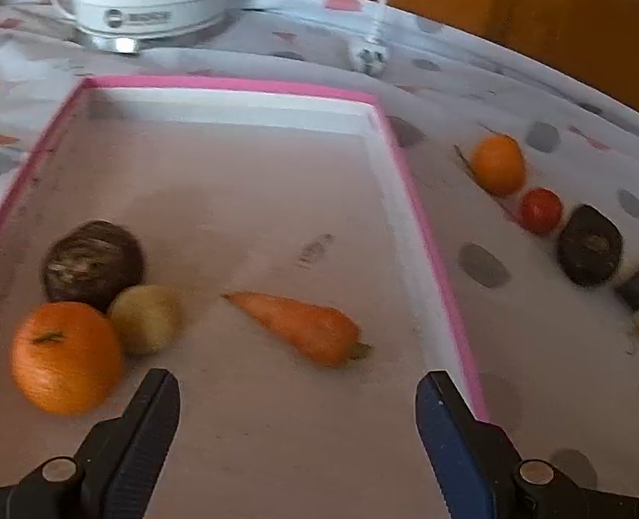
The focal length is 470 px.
How far is the pink-rimmed tray located at (428,258) from where the picture was taken in centimetres?
19.4 cm
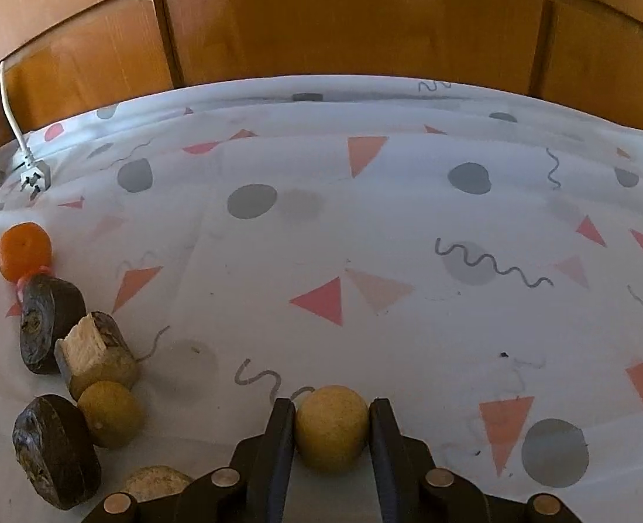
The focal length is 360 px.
How far is the dark disc located at (55,451) from where the picture was taken in centimetres?
8.1 cm
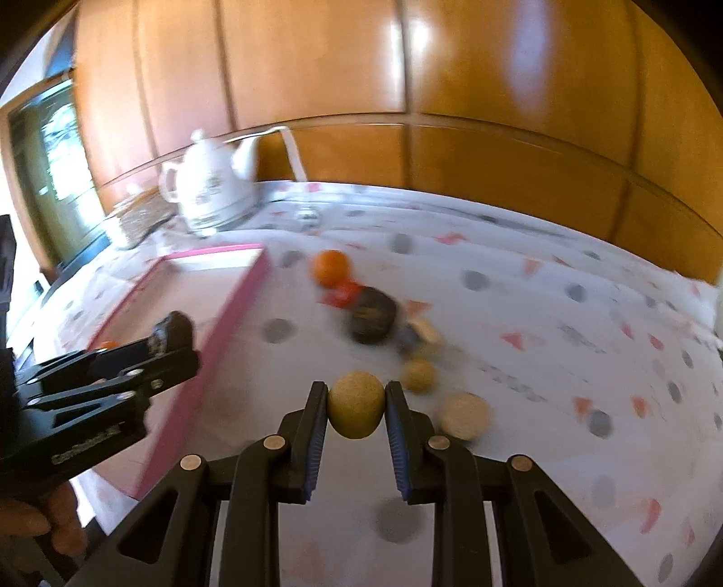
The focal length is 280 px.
How far is the tray located at (235,297) from where the picture was taken in centimetres?
25.2 cm
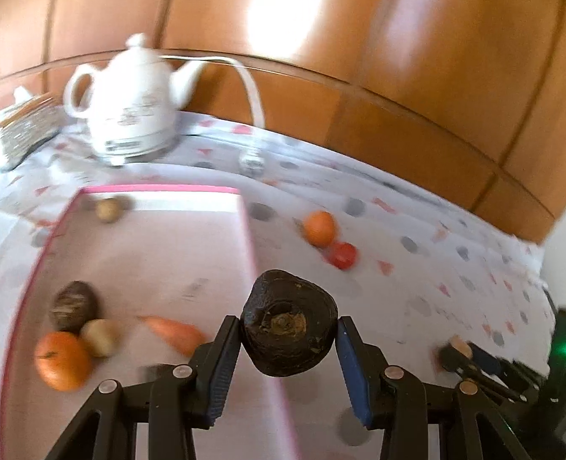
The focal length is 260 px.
How far is the pale small fruit located at (100,337) from where the picture was taken in centimetres?
12.3 cm
